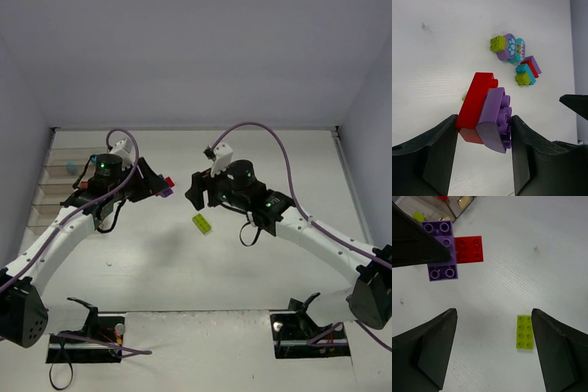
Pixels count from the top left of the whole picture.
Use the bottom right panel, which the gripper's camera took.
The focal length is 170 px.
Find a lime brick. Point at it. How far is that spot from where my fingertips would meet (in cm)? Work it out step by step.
Where the fingertips would meet: at (493, 312), depth ≈ 14.9 cm
Lime brick: at (525, 332), depth ≈ 32.6 cm
Forward = object depth - fingertip depth = 32.6 - 14.9 = 17.7 cm
Right of the fingertips ≈ 6.1 cm
Down from the fingertips ≈ 6.4 cm
Straight-line distance = √(forward² + right² + down²) = √(17.7² + 6.1² + 6.4²) = 19.8 cm
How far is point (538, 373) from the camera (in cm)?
31.4
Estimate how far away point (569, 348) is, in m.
0.073
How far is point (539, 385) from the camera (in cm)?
30.8
